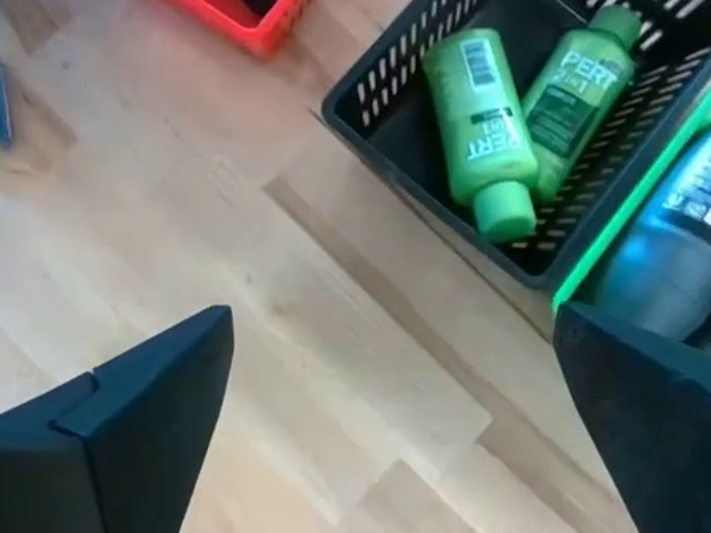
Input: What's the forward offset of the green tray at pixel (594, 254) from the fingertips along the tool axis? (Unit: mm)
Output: about 87 mm
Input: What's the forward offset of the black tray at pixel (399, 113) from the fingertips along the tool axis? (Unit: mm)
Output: about 163 mm
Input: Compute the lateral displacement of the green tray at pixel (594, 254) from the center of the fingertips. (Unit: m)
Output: right: 0.079 m
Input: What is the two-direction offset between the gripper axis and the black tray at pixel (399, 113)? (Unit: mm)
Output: right: 9 mm, up: 27 mm
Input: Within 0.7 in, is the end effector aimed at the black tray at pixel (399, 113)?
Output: no
